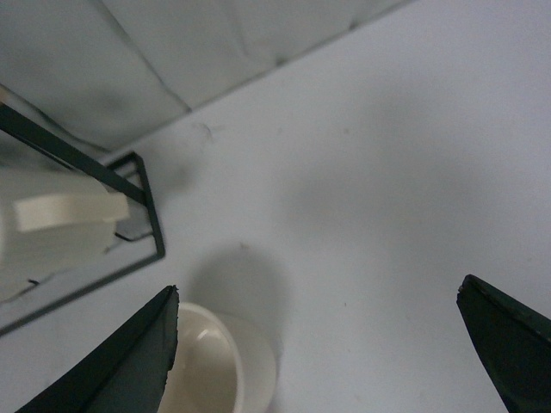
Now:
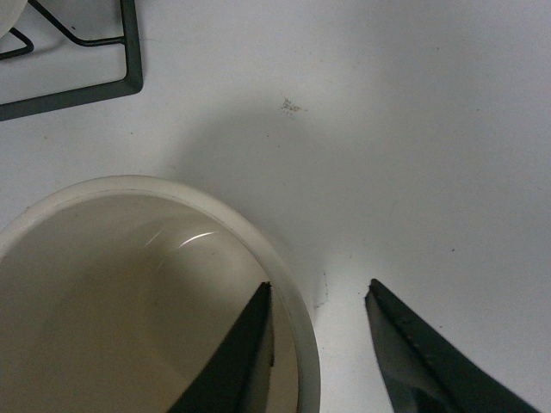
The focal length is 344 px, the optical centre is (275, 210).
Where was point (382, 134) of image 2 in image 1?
[294, 250]
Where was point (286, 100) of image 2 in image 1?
[241, 244]
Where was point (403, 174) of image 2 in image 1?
[309, 269]
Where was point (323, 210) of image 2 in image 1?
[271, 300]
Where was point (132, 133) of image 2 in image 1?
[162, 281]
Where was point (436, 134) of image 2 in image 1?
[322, 243]
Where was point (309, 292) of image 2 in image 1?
[272, 349]
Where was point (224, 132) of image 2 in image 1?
[211, 269]
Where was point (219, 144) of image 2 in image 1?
[210, 276]
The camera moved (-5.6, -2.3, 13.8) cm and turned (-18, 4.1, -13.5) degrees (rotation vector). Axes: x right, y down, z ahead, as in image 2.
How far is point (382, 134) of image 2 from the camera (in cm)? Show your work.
In image 1: (294, 250)
Lens distortion: small
With the camera's turn undone = (294, 250) rotated by (18, -4.1, 13.5) degrees = (272, 142)
Shift in x = 272 - 382 = -110 px
Pixels from centre = 272 - 275 = -3 px
Depth = (focal length · move right - pixels from centre · move ahead) / shift = (344 · (-5.6) - (-3) · 13.8) / (-110) = (-1926.4 - (-41.4)) / (-110) = -1885 / (-110) = 17.1 cm
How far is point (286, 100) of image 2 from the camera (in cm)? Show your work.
In image 1: (241, 244)
Lens distortion: small
With the camera's turn undone = (241, 244) rotated by (18, -4.1, 13.5) degrees = (221, 123)
Shift in x = 221 - 286 = -65 px
Pixels from centre = 221 - 275 = -54 px
Depth = (focal length · move right - pixels from centre · move ahead) / shift = (344 · (-5.6) - (-54) · 13.8) / (-65) = (-1926.4 - (-745.2)) / (-65) = -1181.2 / (-65) = 18.2 cm
